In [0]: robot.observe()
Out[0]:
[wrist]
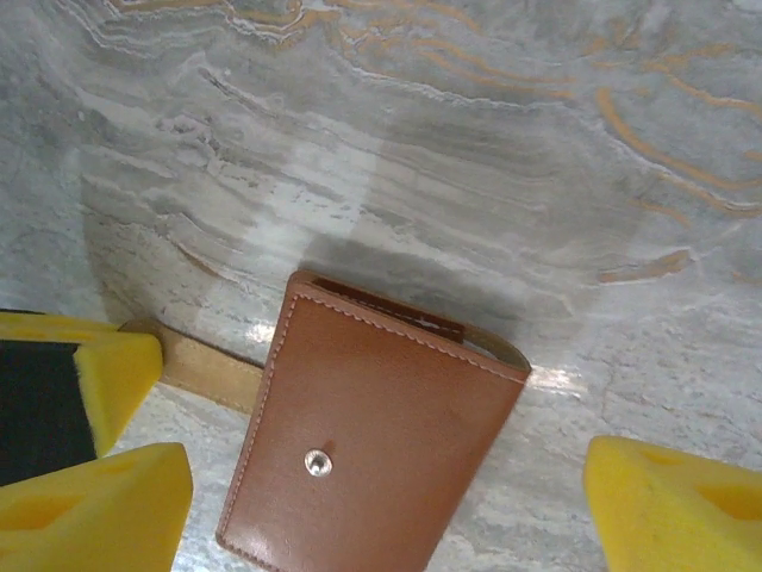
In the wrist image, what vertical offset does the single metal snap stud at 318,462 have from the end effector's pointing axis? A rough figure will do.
Approximately 4 cm down.

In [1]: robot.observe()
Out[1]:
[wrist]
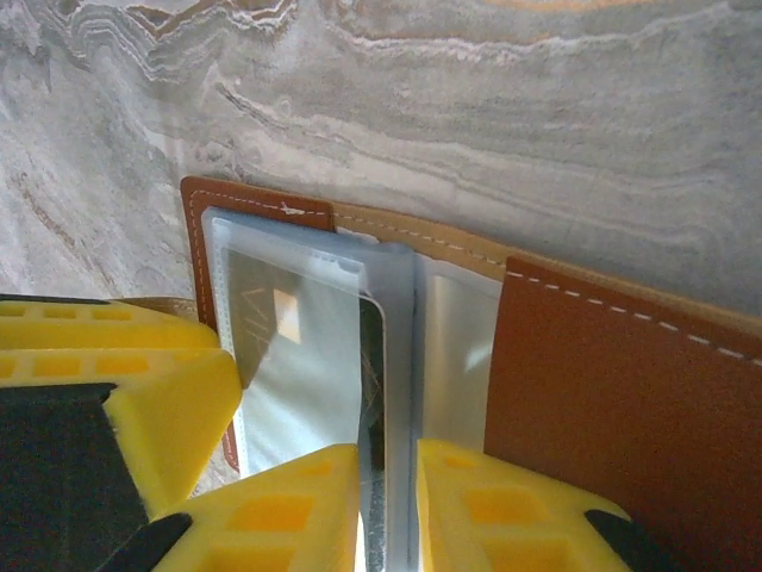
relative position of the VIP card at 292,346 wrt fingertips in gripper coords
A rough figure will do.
Move 2 cm left, 2 cm up and 2 cm forward.

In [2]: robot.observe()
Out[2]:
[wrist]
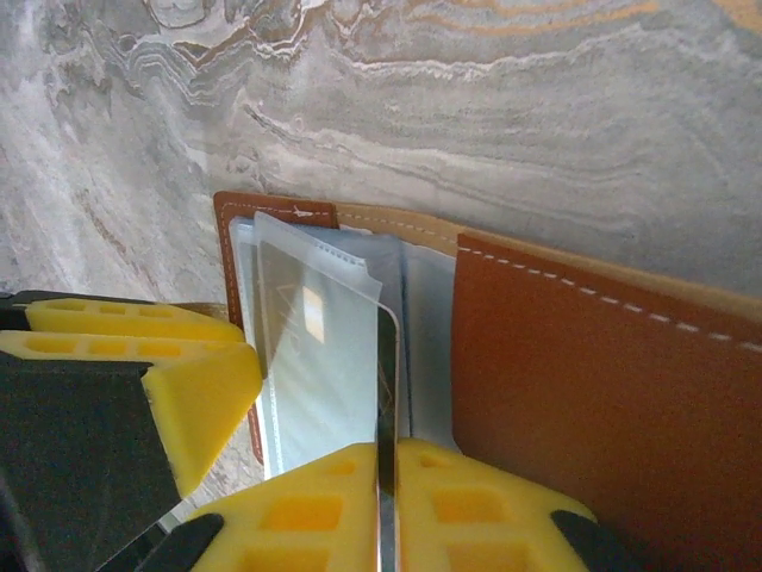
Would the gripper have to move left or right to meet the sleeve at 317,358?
Pretty sure it's left.

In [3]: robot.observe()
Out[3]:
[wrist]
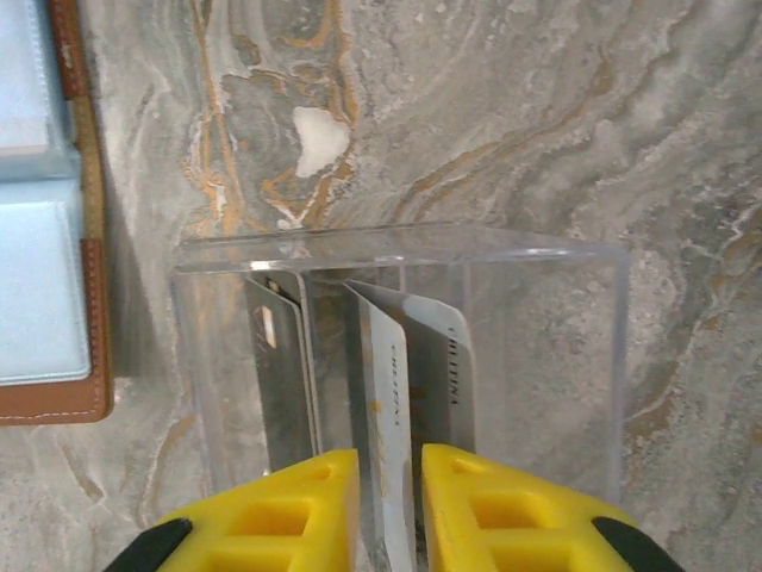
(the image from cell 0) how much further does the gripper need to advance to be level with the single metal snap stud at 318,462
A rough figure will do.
About 4 cm, forward only.

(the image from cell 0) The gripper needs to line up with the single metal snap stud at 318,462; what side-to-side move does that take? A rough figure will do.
Roughly 2 cm left.

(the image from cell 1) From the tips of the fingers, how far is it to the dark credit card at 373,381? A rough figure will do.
I'd put it at 2 cm.

